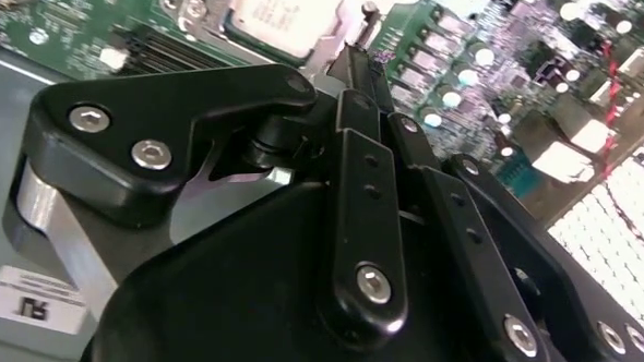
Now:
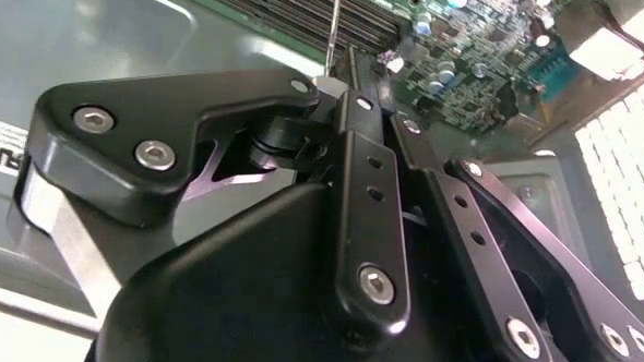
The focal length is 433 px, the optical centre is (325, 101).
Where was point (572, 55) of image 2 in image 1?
[533, 163]
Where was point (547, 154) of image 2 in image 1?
hidden
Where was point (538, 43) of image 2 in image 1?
[503, 153]
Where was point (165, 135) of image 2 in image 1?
on the gripper
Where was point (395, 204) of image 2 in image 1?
on the gripper
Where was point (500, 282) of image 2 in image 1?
on the gripper
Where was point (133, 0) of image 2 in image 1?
hidden
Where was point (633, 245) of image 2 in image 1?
hidden
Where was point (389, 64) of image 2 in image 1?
hidden
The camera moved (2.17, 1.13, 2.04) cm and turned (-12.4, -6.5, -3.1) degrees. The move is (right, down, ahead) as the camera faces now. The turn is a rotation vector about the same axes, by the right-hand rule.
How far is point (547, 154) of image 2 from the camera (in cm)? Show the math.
Same point in image 1: hidden, so can't triangulate
Estimated depth ≈ 20.0 cm
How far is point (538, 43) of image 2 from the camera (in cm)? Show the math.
Same point in image 1: (503, 153)
Lens distortion: small
With the camera's turn undone = (503, 153) rotated by (12.4, 6.5, 3.1) degrees = (562, 71)
Parallax in y = 71 − 43 = 28 px
Pixels from centre = 71 − 101 = -30 px
Depth = (focal length × move down − pixels from centre × move ahead) / parallax = (433 × 1.13 − (-30) × 2.04) / 28 = (489.29 − (-61.2)) / 28 = 550.49 / 28 = 19.7 cm
